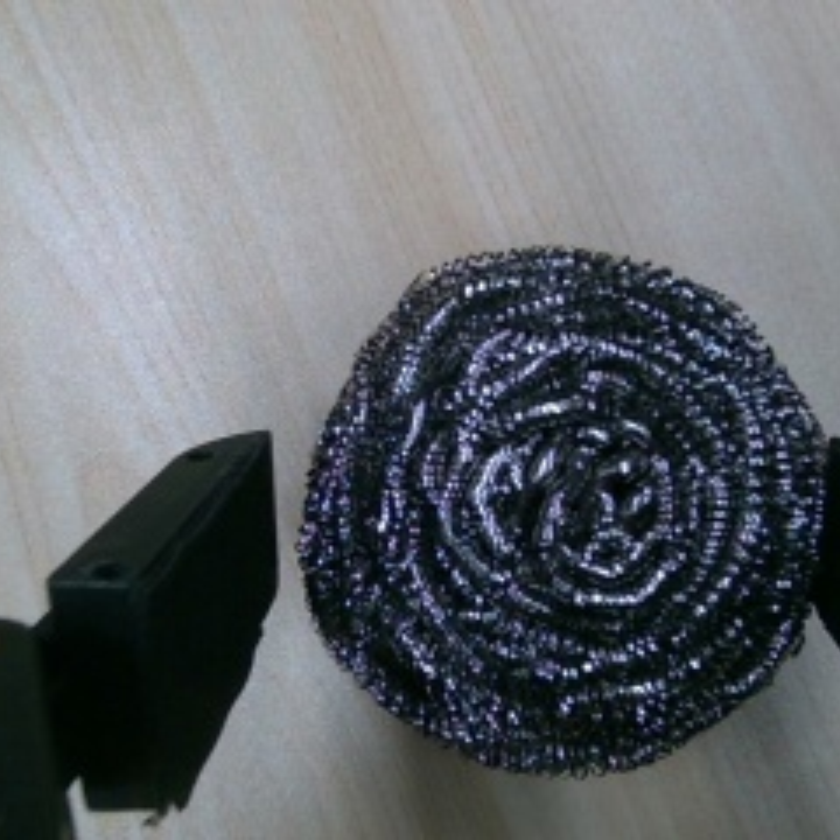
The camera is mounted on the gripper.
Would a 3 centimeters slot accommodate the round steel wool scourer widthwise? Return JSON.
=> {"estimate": false}
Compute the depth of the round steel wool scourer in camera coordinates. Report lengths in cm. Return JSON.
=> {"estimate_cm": 7.9}
